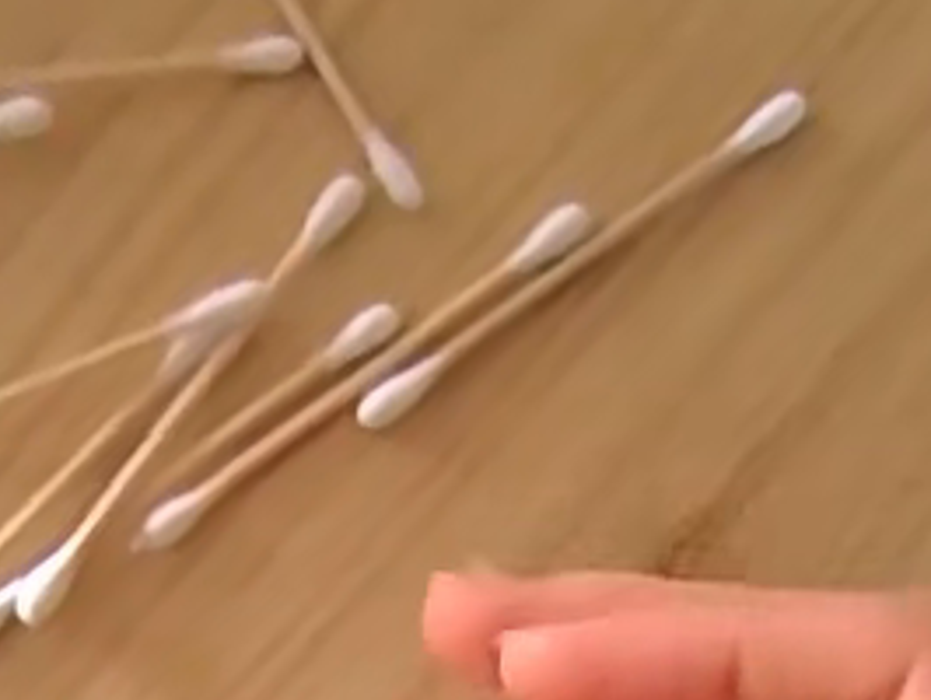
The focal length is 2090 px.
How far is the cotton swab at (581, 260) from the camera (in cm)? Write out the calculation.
Endpoints: (359, 426), (806, 99)
Actual span ≈ 7.2 cm
Span in the image = √((806 - 359)² + (426 - 99)²) = 554 px
Depth = focal length × actual span / span in the image = 2090 × 7.2 / 554 = 27.2 cm
